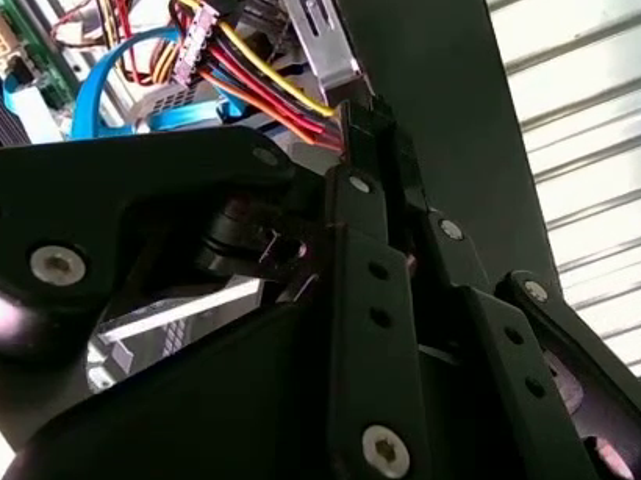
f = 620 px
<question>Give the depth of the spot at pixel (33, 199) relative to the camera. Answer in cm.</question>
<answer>Around 8.0 cm.</answer>
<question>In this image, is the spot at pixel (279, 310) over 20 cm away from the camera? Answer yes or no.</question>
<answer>No</answer>
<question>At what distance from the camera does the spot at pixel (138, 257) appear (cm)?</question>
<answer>Estimated at 9.9 cm.</answer>
